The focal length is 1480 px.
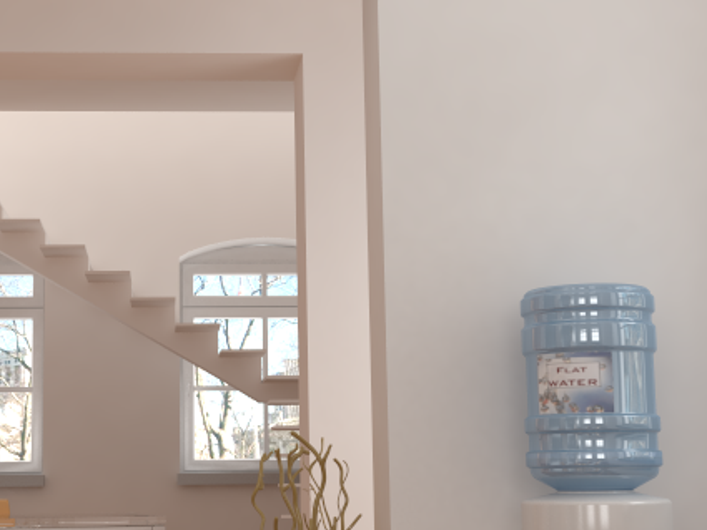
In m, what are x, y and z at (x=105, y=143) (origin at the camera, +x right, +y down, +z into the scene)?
(-1.85, -0.91, 10.91)

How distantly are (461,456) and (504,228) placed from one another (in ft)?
2.33

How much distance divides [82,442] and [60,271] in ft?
4.42

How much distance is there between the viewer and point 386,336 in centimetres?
448

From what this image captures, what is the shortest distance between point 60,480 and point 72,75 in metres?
4.09

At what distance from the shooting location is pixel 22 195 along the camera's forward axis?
10775 millimetres

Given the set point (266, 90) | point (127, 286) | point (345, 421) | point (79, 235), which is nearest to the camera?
point (345, 421)

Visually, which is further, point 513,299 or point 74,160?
point 74,160

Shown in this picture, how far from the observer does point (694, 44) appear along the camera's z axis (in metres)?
4.73

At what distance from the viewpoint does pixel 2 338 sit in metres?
12.7

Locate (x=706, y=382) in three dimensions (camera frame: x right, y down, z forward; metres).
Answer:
(1.07, 0.36, 4.58)

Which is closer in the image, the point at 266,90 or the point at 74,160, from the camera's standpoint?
the point at 266,90

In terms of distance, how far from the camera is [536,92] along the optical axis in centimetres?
465

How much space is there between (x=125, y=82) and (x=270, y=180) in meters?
2.22

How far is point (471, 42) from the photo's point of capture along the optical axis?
4.64 m

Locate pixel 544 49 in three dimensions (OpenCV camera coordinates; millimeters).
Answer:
(595, -677, 4672)

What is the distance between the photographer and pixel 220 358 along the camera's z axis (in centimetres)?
1012

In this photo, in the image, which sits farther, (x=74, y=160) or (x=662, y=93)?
(x=74, y=160)

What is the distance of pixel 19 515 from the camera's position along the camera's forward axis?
29.4 feet

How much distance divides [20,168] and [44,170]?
17 centimetres

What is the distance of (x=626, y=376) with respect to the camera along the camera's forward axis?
4.11 m

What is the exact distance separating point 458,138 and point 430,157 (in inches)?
4.2

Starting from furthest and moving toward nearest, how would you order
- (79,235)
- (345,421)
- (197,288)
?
(197,288), (79,235), (345,421)
